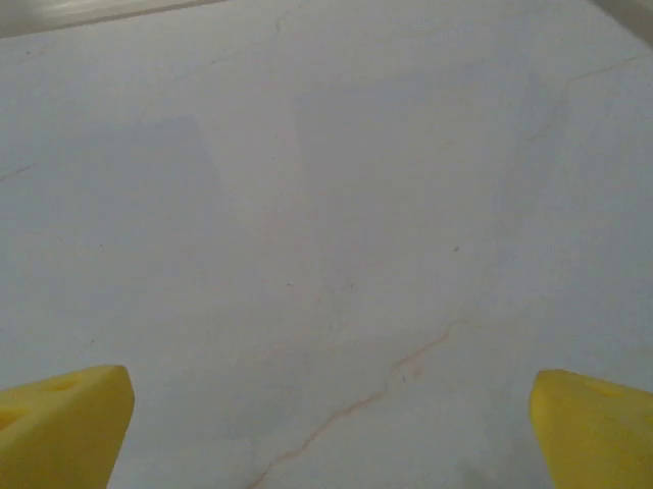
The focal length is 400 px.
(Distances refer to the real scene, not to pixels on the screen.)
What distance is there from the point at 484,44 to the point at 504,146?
0.367ft

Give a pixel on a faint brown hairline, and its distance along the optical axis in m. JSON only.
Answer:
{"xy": [378, 397], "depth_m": 0.145}

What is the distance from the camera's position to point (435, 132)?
0.231 m

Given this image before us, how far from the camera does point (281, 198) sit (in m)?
0.212

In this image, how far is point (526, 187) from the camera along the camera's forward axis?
0.198 meters

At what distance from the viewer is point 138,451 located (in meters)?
0.142

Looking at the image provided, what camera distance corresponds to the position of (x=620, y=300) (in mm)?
158

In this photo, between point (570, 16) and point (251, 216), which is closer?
point (251, 216)

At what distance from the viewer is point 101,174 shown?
0.239 m

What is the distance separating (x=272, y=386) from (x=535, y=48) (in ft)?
0.918

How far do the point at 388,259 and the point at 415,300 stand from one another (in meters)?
0.023

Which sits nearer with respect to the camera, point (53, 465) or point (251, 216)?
point (53, 465)

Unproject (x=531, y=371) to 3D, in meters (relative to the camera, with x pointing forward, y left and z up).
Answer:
(0.145, -0.075, -0.046)

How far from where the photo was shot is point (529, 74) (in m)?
0.256

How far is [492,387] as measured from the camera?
0.469 ft

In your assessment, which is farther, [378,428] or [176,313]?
[176,313]

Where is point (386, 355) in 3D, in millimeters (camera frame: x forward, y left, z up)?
(154, -24, -43)

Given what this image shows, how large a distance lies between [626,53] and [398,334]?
0.254 metres
